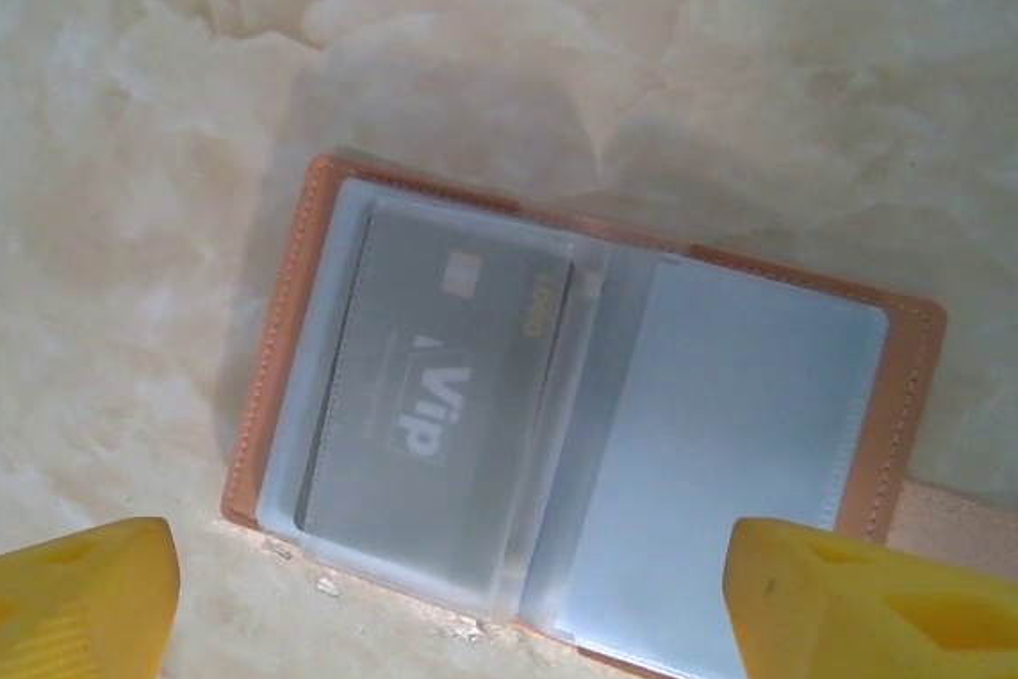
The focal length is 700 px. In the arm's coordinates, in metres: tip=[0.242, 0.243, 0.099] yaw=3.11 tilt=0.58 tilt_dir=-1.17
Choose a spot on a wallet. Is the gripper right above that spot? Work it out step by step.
Wallet: pixel (521, 414)
Spot straight below the gripper: (535, 455)
Gap right in the picture ~ -0.003 m
Gap up in the picture ~ 0.010 m
Picture right, in the arm's axes = (cos(yaw), sin(yaw)) = (cos(3.11), sin(3.11)) = (-1.000, 0.032)
Picture up, in the arm's axes = (-sin(yaw), cos(yaw)) = (-0.032, -1.000)
Move = gap right * picture right + gap up * picture up = -0.003 * (-1.000, 0.032) + 0.010 * (-0.032, -1.000) = (0.003, -0.010) m
Goal = tip + move = (0.242, 0.243) + (0.003, -0.010) = (0.245, 0.233) m
Distance to move = sqrt(0.003**2 + (-0.010)**2) = 0.010 m
Lined up (within 0.02 m)? 0.010 < 0.02, so yes
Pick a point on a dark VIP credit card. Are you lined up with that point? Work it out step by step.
Dark VIP credit card: pixel (450, 330)
Spot straight below the gripper: (535, 455)
Gap right in the picture ~ -0.021 m
Gap up in the picture ~ 0.030 m
Picture right, in the arm's axes = (cos(yaw), sin(yaw)) = (cos(3.11), sin(3.11)) = (-1.000, 0.032)
Picture up, in the arm's axes = (-sin(yaw), cos(yaw)) = (-0.032, -1.000)
Move = gap right * picture right + gap up * picture up = -0.021 * (-1.000, 0.032) + 0.030 * (-0.032, -1.000) = (0.020, -0.031) m
Goal = tip + move = (0.242, 0.243) + (0.020, -0.031) = (0.262, 0.212) m
Distance to move = sqrt(0.020**2 + (-0.031)**2) = 0.037 m
Lined up (within 0.02 m)? 0.037 >= 0.02, so no
